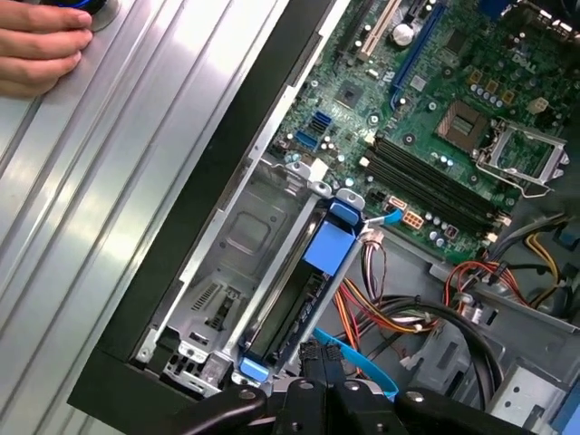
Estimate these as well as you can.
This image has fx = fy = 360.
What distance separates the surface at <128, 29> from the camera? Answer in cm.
35.0 centimetres

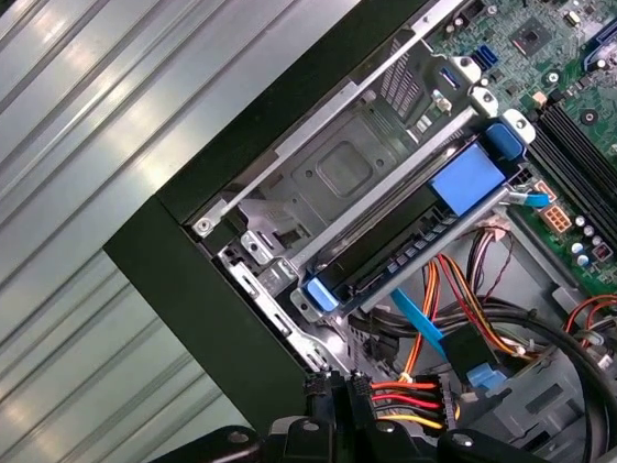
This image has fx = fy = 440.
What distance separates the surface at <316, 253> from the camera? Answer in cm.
20.9 centimetres

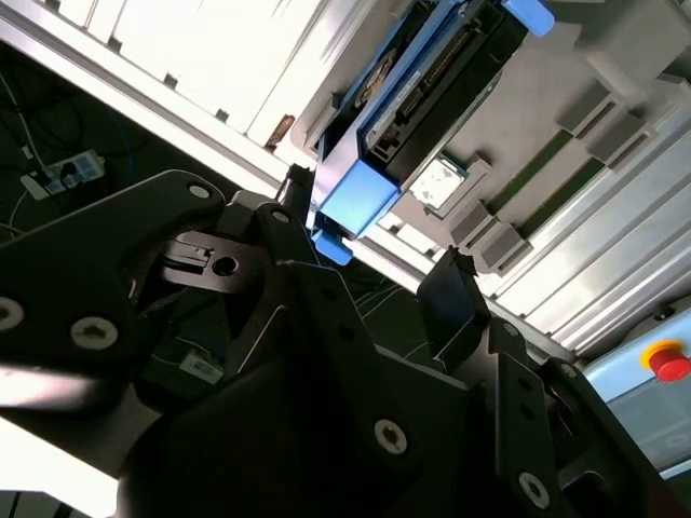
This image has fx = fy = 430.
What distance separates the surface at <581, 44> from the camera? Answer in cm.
15.8 centimetres

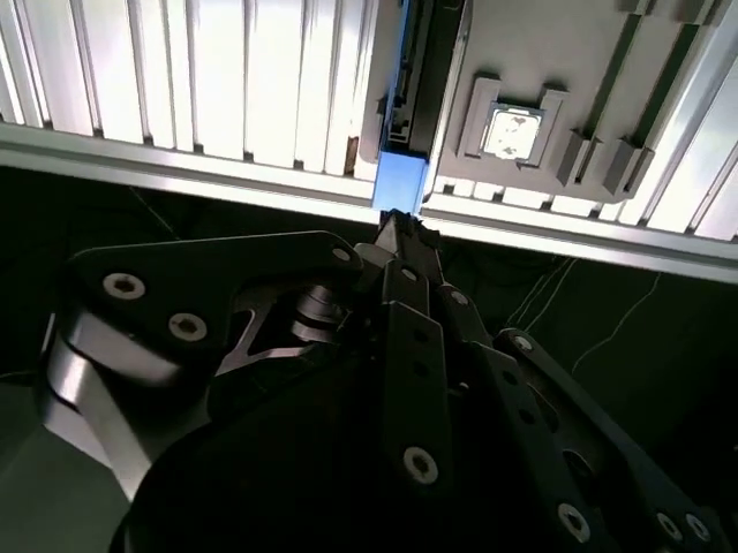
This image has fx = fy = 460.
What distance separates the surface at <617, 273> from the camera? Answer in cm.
134.3 centimetres

